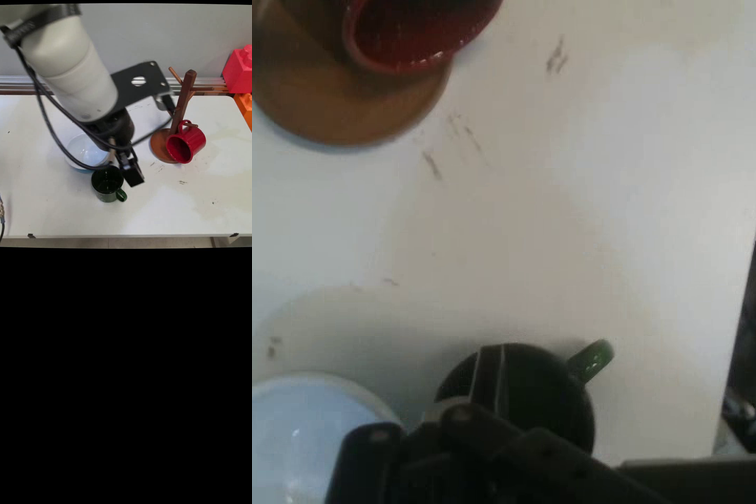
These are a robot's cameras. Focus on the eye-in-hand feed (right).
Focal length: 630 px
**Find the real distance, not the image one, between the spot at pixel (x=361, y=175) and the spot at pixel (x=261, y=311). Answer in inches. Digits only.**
4.7

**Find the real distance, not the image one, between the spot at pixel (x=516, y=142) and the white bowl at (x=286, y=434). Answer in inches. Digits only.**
9.8

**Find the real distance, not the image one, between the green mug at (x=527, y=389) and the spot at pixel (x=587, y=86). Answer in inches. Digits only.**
8.6

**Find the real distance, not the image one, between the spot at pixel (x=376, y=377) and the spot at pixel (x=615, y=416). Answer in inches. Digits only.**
6.6

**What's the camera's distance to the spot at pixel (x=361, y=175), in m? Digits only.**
0.458

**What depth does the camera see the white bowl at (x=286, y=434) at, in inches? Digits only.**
16.6

